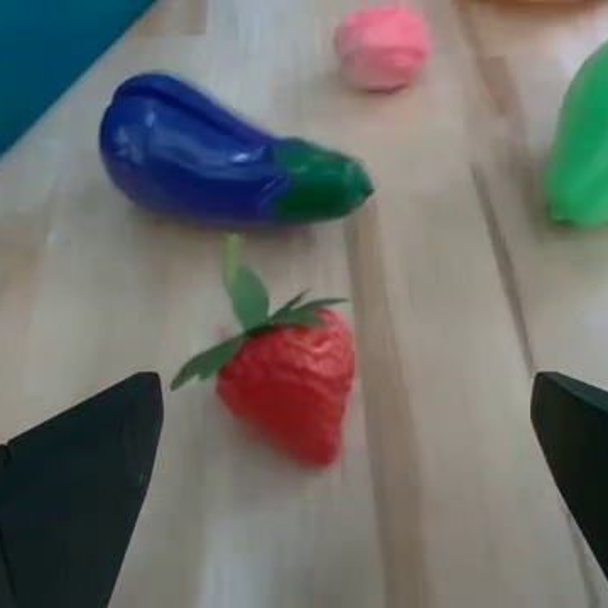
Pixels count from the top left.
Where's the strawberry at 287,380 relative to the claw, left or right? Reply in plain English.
Confirmed: left.
